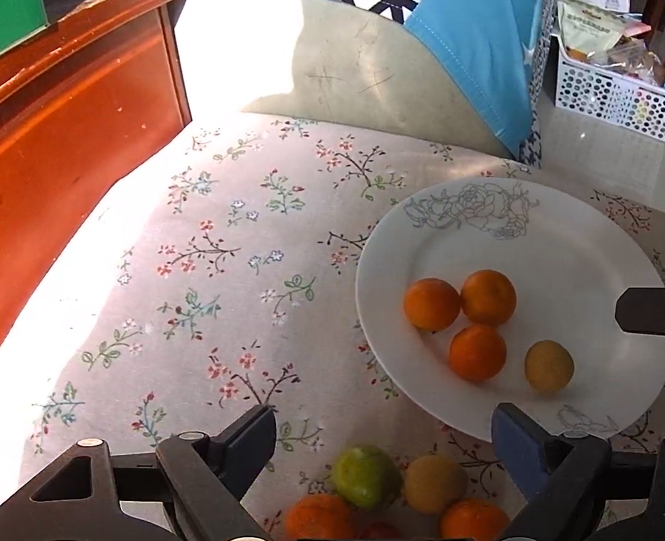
> Depth reading at the surface at [602, 452]? No need to be exact.
81 millimeters.
> Which is nearer to us in this shot, the surface at [626, 525] or the surface at [328, 170]?
The surface at [626, 525].
> Report the depth value at the surface at [282, 387]. No need to be exact.
I'd say 247 millimeters.
> Estimate depth: the surface at [257, 69]. No need to be exact.
The depth is 396 millimeters.
> How much distance separates the camera from the surface at [70, 83]? No need to be exact.
294 millimeters from the camera.
> Find the distance between the surface at [26, 233] and the camera. No need to be exact.
297 millimeters or so.
> What distance separates the surface at [257, 69] from the surface at [626, 525]? No need to be exact.
roughly 424 millimeters
